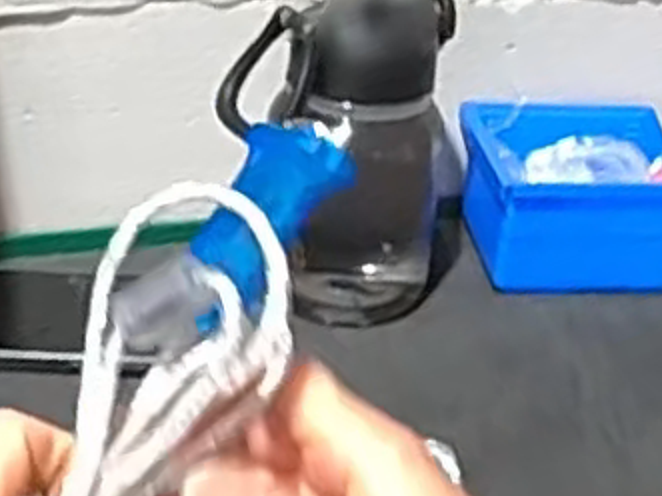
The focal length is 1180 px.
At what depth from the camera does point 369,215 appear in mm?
591

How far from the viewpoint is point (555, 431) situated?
0.54m

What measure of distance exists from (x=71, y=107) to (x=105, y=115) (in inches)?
0.71

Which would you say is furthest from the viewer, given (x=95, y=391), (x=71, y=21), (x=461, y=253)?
(x=461, y=253)

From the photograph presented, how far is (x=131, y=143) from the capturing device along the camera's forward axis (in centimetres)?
63.4

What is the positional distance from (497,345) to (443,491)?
11.50 inches

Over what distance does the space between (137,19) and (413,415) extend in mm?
245

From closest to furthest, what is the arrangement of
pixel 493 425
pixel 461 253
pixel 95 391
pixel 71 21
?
pixel 95 391 < pixel 493 425 < pixel 71 21 < pixel 461 253

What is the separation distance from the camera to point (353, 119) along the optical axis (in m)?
0.57

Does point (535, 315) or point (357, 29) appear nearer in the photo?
point (357, 29)

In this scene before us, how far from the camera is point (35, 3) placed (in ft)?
1.93

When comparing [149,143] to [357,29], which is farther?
[149,143]

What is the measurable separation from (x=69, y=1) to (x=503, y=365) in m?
0.28

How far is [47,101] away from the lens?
2.014ft

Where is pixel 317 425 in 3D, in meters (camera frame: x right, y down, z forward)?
(-0.004, 0.047, 0.315)

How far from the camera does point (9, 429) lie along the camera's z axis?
1.007 feet

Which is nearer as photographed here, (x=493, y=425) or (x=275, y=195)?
(x=275, y=195)

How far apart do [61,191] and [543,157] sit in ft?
0.88

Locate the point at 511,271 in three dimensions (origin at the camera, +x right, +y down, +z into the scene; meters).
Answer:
(0.095, 0.012, 0.630)

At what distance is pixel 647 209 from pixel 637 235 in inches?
0.62

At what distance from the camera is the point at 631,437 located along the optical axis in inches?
21.26

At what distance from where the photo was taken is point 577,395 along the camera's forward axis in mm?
567

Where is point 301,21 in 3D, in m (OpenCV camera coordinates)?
(-0.014, -0.106, 0.548)
